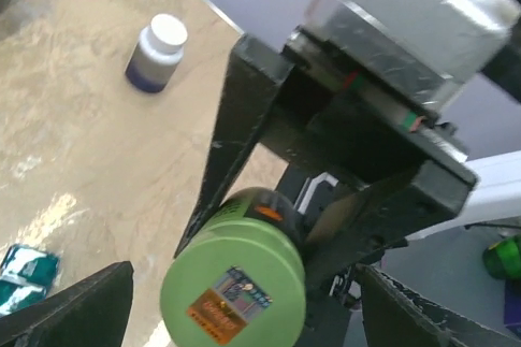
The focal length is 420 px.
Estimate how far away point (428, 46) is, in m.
0.10
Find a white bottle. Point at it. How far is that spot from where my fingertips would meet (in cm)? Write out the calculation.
Where the fingertips would meet: pixel (244, 272), depth ≈ 14.8 cm
White bottle: pixel (159, 52), depth ≈ 43.9 cm
Forward = object depth - fingertip depth = 43.9 - 14.8 = 29.1 cm
Right of the fingertips ≈ -10.6 cm
Down from the fingertips ≈ -18.4 cm
Distance = √(forward² + right² + down²) = √(29.1² + (-10.6)² + (-18.4)²) = 36.0 cm
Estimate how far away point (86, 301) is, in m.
0.11
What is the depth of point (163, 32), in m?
0.43
